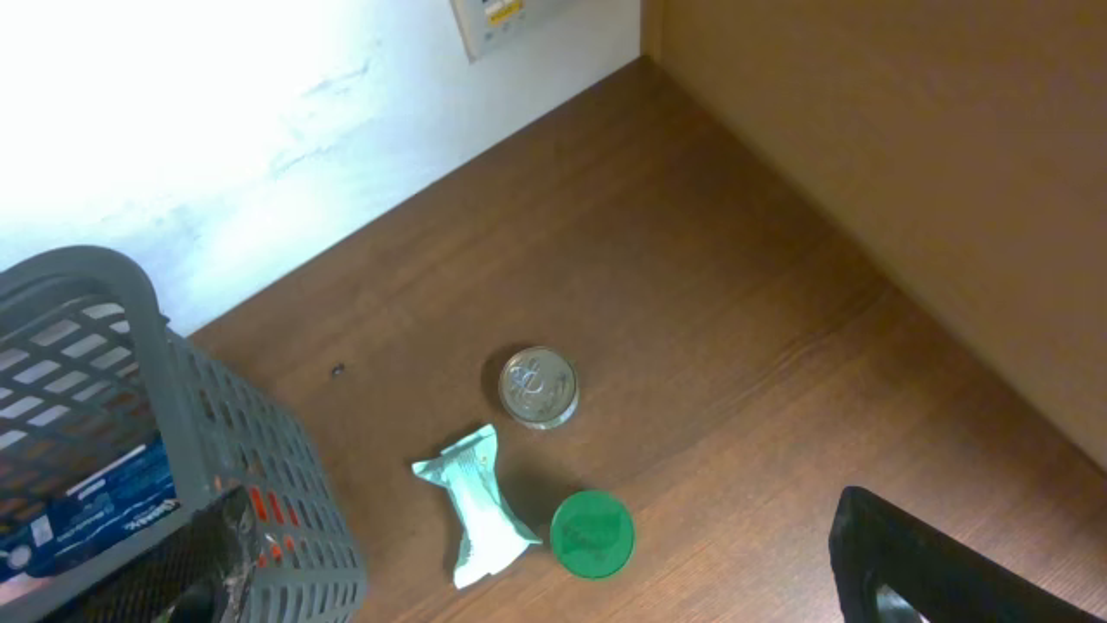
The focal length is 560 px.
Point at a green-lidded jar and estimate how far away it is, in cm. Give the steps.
Location: (594, 521)
Edges: (592, 492), (592, 578)
Apparent size = 578 - 492 = 86 px
Real size: about 6.3 cm
Distance = focal length * real size / apparent size = 560 * 6.3 / 86 = 41.0 cm
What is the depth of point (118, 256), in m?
0.358
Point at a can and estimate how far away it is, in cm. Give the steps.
Location: (540, 388)
Edges: (538, 346), (538, 428)
Apparent size = 428 - 346 = 82 px
Real size: about 7.8 cm
Distance = focal length * real size / apparent size = 560 * 7.8 / 82 = 53.3 cm
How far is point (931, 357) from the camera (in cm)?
53.5
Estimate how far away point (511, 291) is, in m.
0.615
